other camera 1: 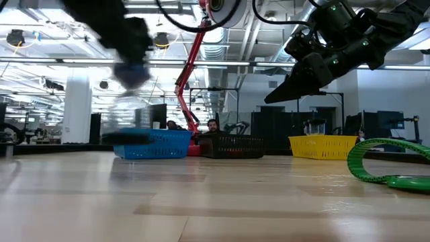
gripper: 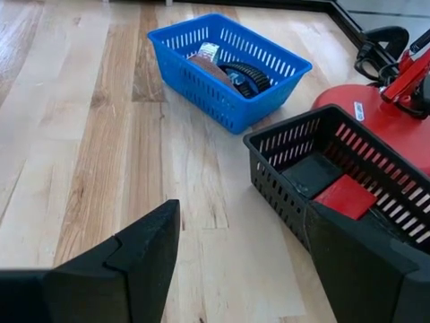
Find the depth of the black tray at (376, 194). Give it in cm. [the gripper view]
26.0 centimetres
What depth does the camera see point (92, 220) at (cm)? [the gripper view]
22.9 centimetres
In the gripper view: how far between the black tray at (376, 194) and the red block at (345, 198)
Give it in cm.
3.5 centimetres
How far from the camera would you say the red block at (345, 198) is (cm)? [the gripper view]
24.9 centimetres
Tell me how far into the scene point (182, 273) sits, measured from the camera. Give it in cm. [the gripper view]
21.0 centimetres
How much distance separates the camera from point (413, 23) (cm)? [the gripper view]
301.5 centimetres
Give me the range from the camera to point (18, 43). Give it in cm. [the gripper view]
38.3 centimetres
